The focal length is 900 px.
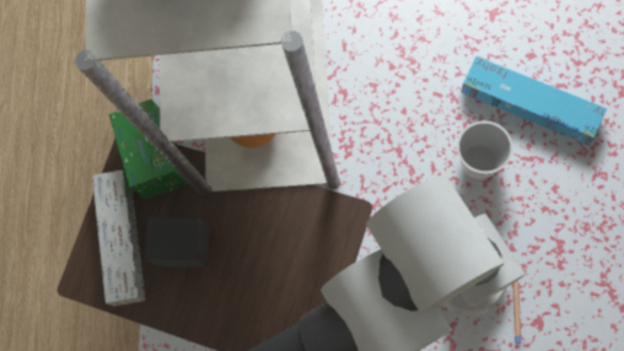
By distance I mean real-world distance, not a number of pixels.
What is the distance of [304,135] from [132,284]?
12.88 inches

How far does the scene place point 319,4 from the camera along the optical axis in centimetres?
136.6

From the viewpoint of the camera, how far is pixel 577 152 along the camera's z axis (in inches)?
50.50

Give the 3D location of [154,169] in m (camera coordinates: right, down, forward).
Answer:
(-0.221, -0.008, 1.246)

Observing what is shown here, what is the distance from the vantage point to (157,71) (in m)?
1.370

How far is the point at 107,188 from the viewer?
1.289 meters

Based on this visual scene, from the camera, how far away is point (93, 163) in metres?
2.096

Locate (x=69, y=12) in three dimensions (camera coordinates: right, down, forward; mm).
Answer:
(-605, -406, 2197)

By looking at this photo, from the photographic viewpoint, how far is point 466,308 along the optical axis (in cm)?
121.1

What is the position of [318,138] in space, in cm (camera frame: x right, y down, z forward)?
(0.8, -4.3, 104.0)

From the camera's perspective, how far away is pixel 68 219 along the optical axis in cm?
207.0

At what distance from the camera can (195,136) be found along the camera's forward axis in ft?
3.443

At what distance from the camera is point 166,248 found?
122.6 centimetres
